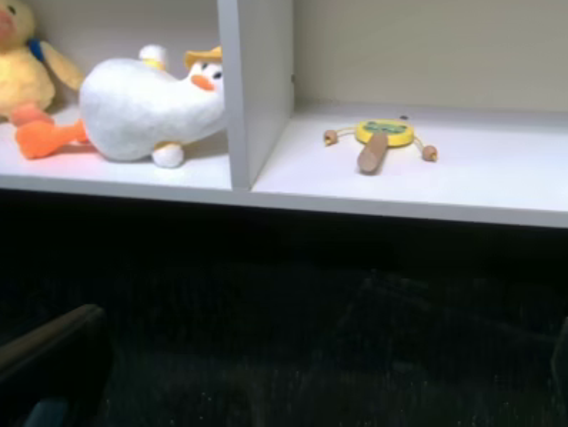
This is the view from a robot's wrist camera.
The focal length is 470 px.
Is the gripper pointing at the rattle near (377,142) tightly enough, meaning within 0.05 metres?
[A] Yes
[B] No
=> B
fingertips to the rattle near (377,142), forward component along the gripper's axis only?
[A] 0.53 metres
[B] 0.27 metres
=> B
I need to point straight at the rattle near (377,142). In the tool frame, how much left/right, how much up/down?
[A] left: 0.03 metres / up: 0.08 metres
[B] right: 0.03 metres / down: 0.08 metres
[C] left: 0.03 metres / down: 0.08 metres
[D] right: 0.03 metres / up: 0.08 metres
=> B
